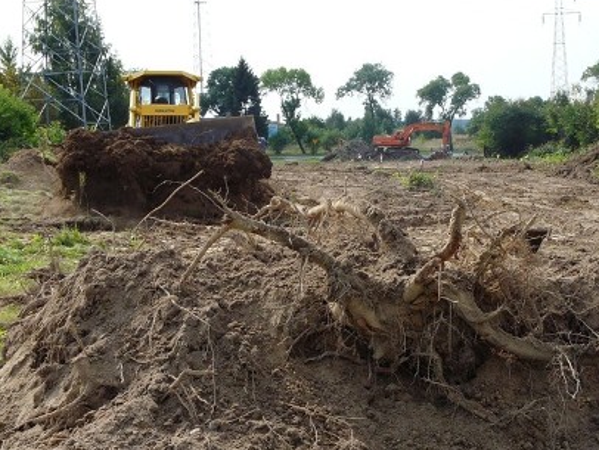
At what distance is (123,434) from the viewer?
5.03 metres

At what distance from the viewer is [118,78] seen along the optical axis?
43.5 metres

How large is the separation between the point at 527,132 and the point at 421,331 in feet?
137

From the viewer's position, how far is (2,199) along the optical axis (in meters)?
18.8

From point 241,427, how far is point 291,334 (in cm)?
70

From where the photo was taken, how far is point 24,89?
37.8 meters

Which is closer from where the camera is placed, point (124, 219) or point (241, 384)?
point (241, 384)

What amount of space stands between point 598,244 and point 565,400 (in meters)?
6.00

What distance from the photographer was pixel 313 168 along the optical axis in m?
34.7

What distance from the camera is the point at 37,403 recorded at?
18.7ft

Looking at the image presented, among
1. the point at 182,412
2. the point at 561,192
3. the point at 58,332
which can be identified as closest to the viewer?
the point at 182,412

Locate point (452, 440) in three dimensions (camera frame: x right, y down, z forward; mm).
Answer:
(785, 1109, 5070)

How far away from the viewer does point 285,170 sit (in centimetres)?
3366

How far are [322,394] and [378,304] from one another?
1.87 feet

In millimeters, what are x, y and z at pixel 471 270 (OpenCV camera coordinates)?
(947, 252, 5434)

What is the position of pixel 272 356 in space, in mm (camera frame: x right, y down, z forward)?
(-149, 720, 5467)

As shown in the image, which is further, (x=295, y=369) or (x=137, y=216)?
(x=137, y=216)

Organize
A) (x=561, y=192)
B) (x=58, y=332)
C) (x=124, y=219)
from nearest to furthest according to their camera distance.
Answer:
(x=58, y=332), (x=124, y=219), (x=561, y=192)

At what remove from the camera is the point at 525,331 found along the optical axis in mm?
5464

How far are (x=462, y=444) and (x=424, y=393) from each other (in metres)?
0.43

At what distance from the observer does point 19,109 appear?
1159 inches

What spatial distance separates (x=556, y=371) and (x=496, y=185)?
1889 cm

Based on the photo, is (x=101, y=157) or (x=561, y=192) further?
(x=561, y=192)
